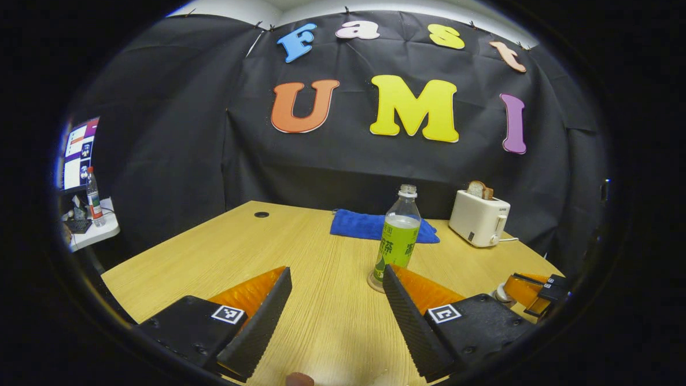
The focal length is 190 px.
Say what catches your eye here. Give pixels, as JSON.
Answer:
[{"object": "teapot", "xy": [501, 294]}]

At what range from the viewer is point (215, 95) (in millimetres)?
583

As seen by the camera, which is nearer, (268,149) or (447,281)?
(447,281)

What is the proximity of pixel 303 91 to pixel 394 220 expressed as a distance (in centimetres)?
69.5

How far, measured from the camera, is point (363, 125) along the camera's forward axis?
0.623 meters

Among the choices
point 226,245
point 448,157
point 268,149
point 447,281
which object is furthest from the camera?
point 268,149

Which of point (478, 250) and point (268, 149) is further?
point (268, 149)

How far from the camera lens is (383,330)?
18.1 cm

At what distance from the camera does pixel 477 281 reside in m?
0.269

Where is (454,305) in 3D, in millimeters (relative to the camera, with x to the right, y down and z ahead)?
(60, 67, 67)

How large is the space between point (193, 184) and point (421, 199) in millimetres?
903

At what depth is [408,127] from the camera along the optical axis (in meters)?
0.595

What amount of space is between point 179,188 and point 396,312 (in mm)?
804

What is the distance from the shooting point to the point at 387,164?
629 mm

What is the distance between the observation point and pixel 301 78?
0.652 metres

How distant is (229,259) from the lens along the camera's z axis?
0.986ft

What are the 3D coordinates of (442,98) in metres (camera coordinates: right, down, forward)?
(0.381, -0.408, 0.541)

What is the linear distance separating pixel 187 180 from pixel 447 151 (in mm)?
1008
